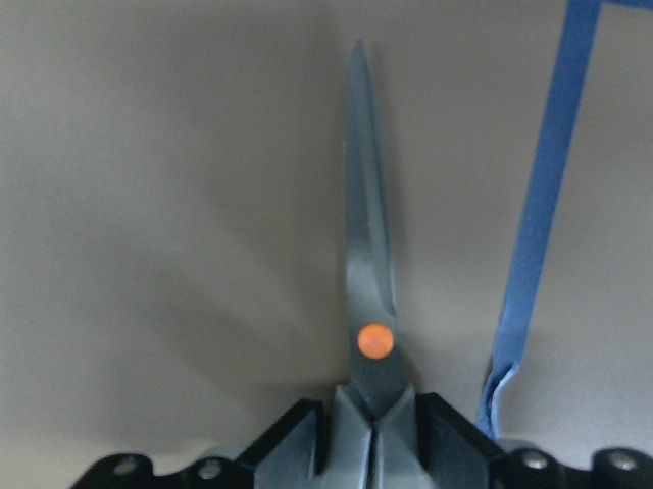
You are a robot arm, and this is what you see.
camera-to-spot at [221, 229] distance: 0.138 m
camera-to-spot at [639, 250] distance: 0.148 m
camera-to-spot at [275, 376] distance: 0.147 m
camera-to-spot at [491, 193] distance: 0.142 m
camera-to-spot at [268, 256] distance: 0.140 m
